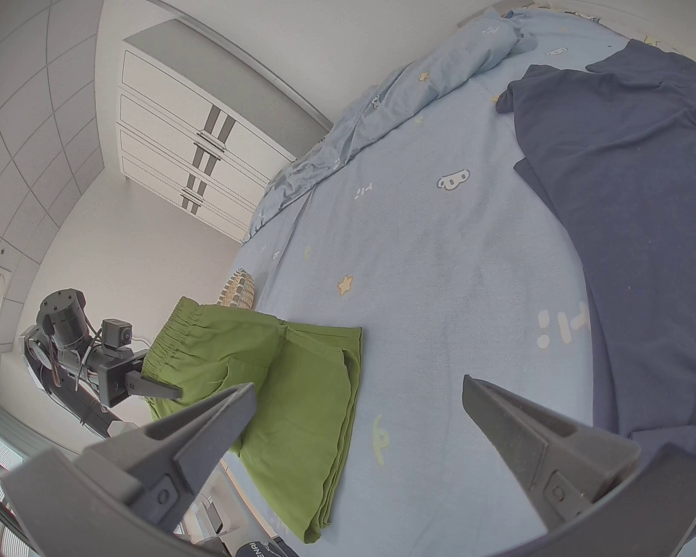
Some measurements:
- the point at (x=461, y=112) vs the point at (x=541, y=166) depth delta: 164 millimeters
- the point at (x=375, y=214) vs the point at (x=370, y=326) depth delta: 114 millimeters
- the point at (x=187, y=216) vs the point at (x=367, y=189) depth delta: 1841 millimeters
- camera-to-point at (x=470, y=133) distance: 308 millimeters
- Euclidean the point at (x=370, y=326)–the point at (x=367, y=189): 320 millimeters
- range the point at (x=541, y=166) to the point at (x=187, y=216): 3106 millimeters
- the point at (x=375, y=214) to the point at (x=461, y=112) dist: 284 millimeters
